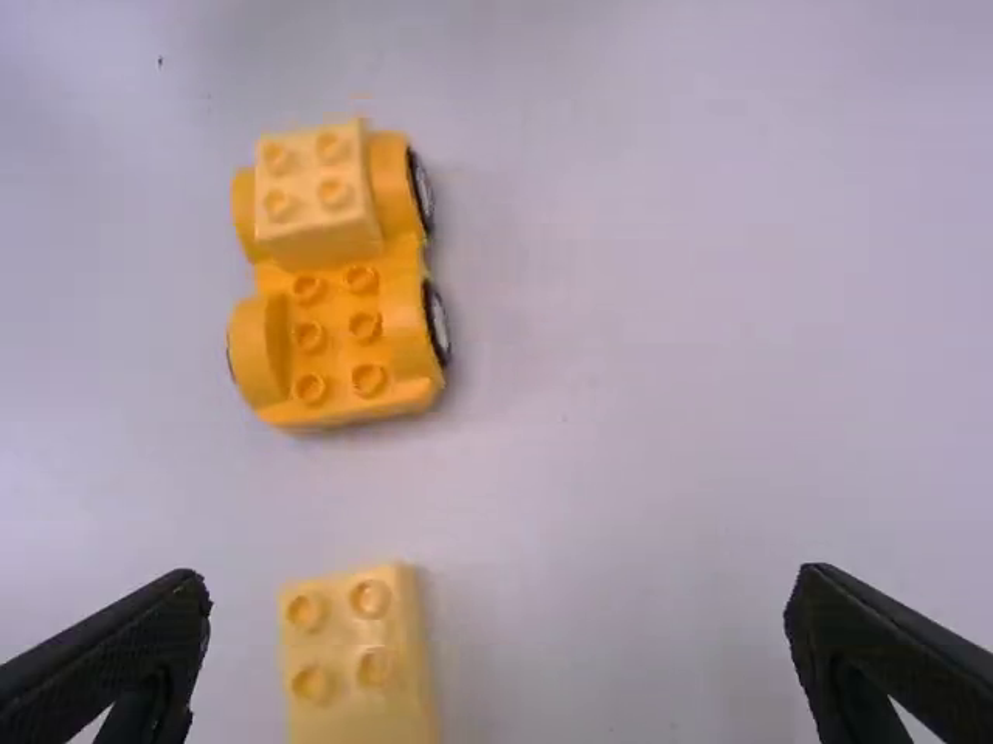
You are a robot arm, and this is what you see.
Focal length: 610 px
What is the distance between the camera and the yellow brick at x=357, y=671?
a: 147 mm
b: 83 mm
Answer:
a
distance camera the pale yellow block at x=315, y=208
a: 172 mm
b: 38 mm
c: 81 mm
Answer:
a
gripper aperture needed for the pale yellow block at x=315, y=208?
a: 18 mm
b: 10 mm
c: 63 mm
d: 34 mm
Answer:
d
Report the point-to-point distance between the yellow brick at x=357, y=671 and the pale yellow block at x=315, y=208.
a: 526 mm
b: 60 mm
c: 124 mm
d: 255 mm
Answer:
c
